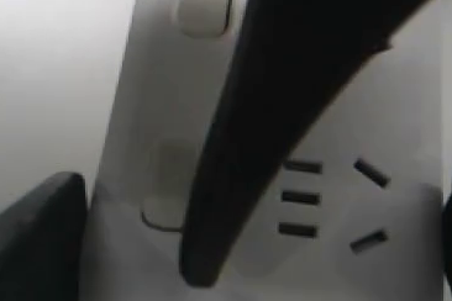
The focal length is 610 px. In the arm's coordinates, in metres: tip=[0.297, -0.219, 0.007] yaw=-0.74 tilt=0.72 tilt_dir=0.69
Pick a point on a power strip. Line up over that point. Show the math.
Power strip: at (387, 80)
Where the gripper would land: (269, 238)
Error right in the image: about 0.021 m
Error up in the image: about 0.029 m
Image right, in the arm's axes = (cos(yaw), sin(yaw)) = (cos(-0.74), sin(-0.74)) = (0.738, -0.674)
Image up, in the arm's axes = (-sin(yaw), cos(yaw)) = (0.674, 0.738)
Move = error right * image right + error up * image up = 0.021 * (0.738, -0.674) + 0.029 * (0.674, 0.738) = (0.035, 0.007) m
Goal = tip + move = (0.297, -0.219) + (0.035, 0.007) = (0.332, -0.212) m
Length of the move = sqrt(0.035^2 + 0.007^2) = 0.036 m
Lined up before moving (within 0.02 m)? 0.036 >= 0.02, so no
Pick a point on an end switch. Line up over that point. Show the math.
End switch: at (166, 191)
Where the gripper would land: (269, 238)
Error right in the image: about -0.020 m
Error up in the image: about 0.007 m
Image right, in the arm's axes = (cos(yaw), sin(yaw)) = (cos(-0.74), sin(-0.74)) = (0.738, -0.674)
Image up, in the arm's axes = (-sin(yaw), cos(yaw)) = (0.674, 0.738)
Move = error right * image right + error up * image up = -0.020 * (0.738, -0.674) + 0.007 * (0.674, 0.738) = (-0.010, 0.019) m
Goal = tip + move = (0.297, -0.219) + (-0.010, 0.019) = (0.287, -0.200) m
Length of the move = sqrt((-0.010)^2 + 0.019^2) = 0.021 m
Lined up before moving (within 0.02 m)? 0.021 >= 0.02, so no
